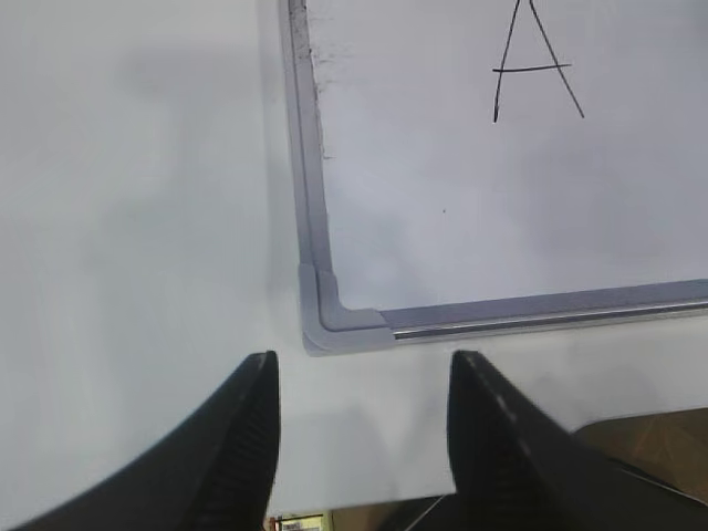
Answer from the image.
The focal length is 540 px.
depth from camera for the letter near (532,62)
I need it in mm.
342 millimetres.
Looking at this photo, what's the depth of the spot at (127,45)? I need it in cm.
34.6 centimetres.
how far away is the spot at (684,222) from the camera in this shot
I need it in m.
0.304 metres.
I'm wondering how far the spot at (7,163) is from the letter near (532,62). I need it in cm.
31.9 centimetres.
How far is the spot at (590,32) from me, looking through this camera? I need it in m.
0.351 metres.
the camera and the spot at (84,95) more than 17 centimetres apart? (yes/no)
Yes.
